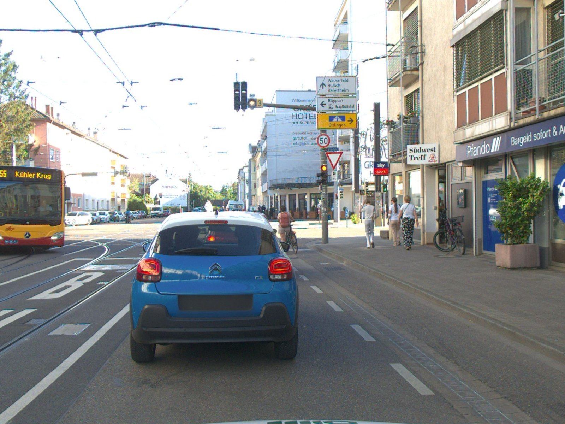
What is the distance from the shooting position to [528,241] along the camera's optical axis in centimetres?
1215

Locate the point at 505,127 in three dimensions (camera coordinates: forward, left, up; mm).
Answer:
(12638, -4948, 1787)

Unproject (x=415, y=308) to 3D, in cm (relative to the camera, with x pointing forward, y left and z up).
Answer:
(882, -205, -142)

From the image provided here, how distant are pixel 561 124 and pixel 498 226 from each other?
249cm

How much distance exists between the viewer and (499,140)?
1318cm

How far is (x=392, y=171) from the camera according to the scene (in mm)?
23620

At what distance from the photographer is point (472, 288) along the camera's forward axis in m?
9.88

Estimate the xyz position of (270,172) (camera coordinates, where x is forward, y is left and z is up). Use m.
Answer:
(74.72, 1.58, 4.93)

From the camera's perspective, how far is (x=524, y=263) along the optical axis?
12010 mm

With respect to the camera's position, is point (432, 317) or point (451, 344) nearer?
point (451, 344)

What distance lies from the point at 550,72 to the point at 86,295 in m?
10.4

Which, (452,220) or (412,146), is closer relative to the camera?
(452,220)

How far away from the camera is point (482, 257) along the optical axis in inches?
590

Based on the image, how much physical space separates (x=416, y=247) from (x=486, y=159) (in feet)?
15.5

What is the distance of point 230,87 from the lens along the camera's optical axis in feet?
77.6

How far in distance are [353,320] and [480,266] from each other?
6045 millimetres

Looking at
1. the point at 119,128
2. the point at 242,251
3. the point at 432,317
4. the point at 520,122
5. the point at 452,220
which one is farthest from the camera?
the point at 119,128

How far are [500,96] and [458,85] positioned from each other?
2.44 metres

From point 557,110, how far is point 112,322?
8639 millimetres

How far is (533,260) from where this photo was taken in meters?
12.0

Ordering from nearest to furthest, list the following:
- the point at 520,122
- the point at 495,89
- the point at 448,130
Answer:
1. the point at 520,122
2. the point at 495,89
3. the point at 448,130

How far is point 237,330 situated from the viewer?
5353mm

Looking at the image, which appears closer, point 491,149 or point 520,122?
point 520,122
